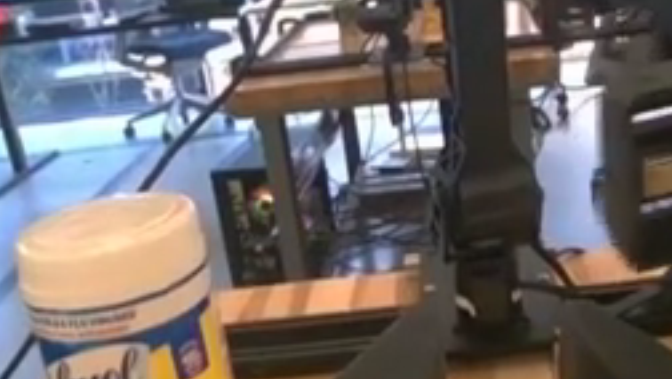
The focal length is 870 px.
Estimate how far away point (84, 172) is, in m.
4.54
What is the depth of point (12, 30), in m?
4.43
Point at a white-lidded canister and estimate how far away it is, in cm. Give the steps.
Position in the image: (124, 364)
Opposite edges: (45, 372), (226, 337)
Apparent size = sqrt((226 - 45)^2 + (372 - 337)^2) = 184 px
True size ≈ 10.2 cm
Distance from the camera = focal length * true size / apparent size = 870 * 10.2 / 184 = 48.2 cm
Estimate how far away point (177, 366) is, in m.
0.50
